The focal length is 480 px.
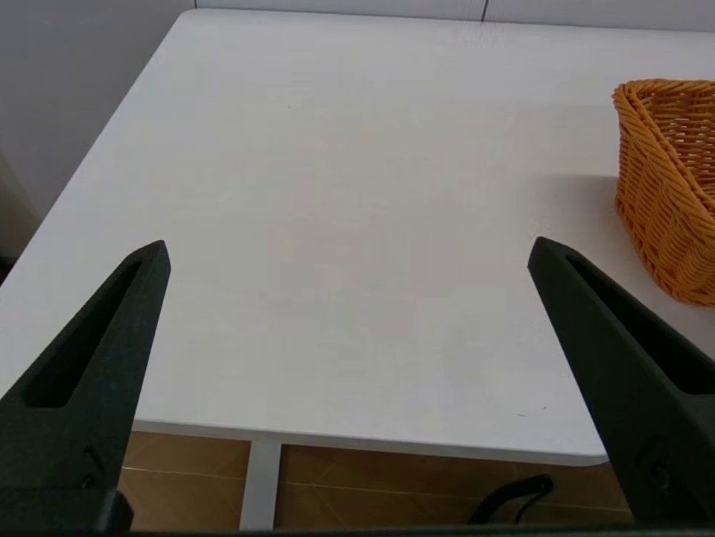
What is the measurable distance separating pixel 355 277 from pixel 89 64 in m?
0.68

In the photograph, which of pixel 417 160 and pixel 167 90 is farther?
pixel 167 90

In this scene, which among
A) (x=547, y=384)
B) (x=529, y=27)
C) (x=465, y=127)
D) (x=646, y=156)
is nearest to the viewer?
(x=547, y=384)

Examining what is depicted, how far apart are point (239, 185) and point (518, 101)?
32.3cm

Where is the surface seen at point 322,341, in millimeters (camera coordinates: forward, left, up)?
(313, 23, -48)

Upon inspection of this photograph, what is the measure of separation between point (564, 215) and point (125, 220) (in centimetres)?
36.2

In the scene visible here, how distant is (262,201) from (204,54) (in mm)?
276

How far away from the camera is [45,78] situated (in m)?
0.77

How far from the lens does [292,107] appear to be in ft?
1.63

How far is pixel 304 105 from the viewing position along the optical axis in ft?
1.65

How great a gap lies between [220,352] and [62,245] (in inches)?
6.30

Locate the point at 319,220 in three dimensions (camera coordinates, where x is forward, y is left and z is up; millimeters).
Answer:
(388, 31, 39)

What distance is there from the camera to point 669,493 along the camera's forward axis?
0.08 m

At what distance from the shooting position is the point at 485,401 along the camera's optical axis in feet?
0.97

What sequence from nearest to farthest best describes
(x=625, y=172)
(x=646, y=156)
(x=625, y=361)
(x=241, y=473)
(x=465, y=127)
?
(x=625, y=361)
(x=646, y=156)
(x=625, y=172)
(x=465, y=127)
(x=241, y=473)

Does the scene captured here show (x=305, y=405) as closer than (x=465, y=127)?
Yes

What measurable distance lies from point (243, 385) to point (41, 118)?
82.2 cm

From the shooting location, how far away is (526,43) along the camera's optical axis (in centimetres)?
63.3

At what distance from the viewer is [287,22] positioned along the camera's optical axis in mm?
631

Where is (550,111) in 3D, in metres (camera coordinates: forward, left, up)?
(0.527, -0.204, 0.166)

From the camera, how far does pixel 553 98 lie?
0.55 meters

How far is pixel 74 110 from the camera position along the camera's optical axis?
81.6 cm

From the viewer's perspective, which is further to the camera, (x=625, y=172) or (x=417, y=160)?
(x=417, y=160)
